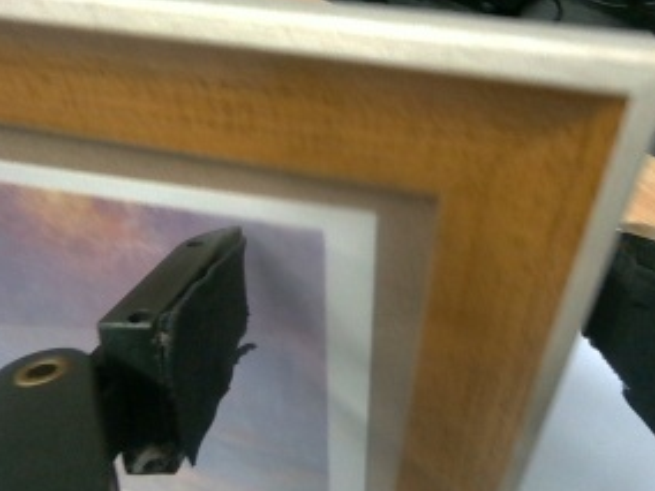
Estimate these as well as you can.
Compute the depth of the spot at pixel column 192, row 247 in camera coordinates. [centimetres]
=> 8.9 centimetres
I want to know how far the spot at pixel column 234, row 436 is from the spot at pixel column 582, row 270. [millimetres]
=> 123 millimetres
